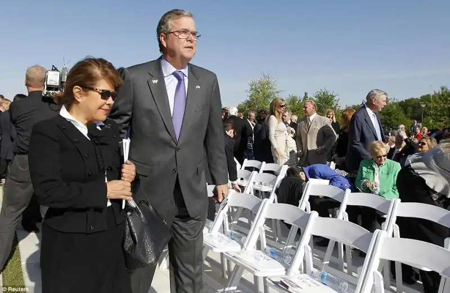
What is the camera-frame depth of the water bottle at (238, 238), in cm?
384.0
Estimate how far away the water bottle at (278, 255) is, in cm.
332.2
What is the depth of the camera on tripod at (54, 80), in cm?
321.5
